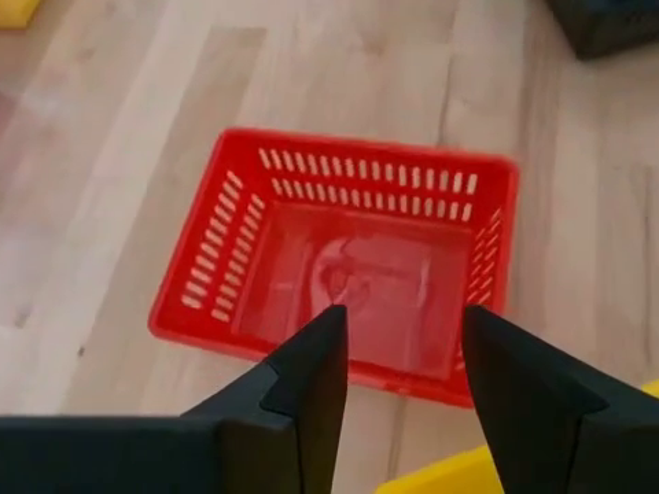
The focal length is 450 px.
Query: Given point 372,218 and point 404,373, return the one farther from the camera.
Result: Farther: point 372,218
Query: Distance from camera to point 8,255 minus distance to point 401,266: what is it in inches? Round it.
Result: Around 2 inches, I think.
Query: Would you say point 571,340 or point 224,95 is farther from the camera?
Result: Point 224,95, it's more distant.
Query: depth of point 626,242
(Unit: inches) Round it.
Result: 9 inches or so.
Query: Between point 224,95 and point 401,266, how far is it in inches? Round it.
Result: Close to 7 inches.
